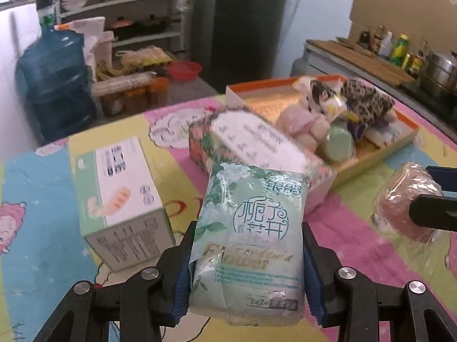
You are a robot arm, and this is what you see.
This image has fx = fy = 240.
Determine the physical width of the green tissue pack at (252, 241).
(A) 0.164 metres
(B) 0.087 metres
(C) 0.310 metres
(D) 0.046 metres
D
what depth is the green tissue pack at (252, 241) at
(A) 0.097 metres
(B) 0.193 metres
A
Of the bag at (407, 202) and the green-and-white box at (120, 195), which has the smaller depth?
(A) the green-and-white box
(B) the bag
B
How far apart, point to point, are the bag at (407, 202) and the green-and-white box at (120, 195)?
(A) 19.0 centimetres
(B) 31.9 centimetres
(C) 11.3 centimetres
A
